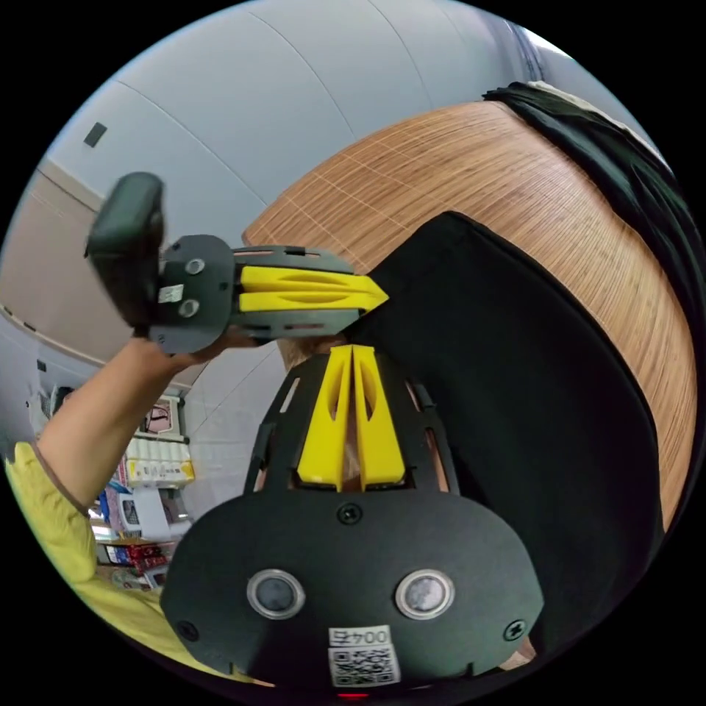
Given the point at (225, 485) and the point at (271, 297), return the one closer to the camera.
the point at (271, 297)
What distance is the point at (451, 430) from the camera at? A rough figure will do.
134 mm
Quick one: depth of the point at (412, 243)? A rough figure will do.
181 mm
